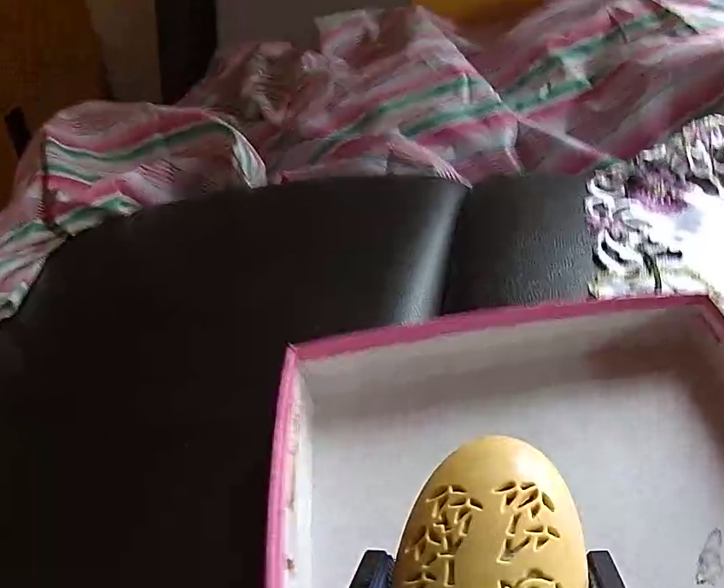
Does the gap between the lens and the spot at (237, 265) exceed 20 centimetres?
Yes
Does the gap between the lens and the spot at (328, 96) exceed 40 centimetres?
Yes
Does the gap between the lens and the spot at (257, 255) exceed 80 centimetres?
No
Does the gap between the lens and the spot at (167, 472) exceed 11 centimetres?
Yes
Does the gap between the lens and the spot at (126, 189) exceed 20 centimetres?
Yes
